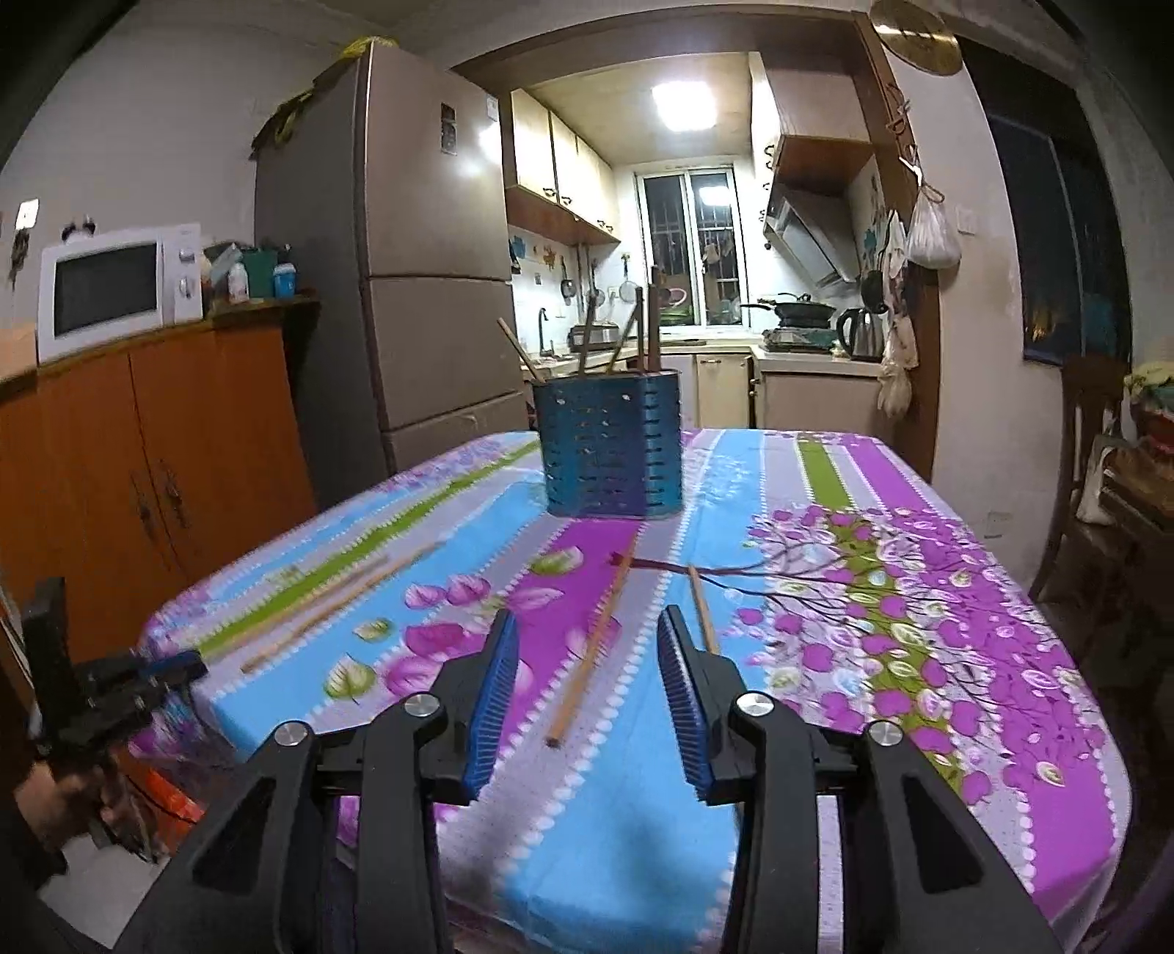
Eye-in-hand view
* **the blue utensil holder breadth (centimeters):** 14
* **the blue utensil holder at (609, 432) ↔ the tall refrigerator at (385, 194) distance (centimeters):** 85
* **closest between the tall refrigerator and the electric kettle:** tall refrigerator
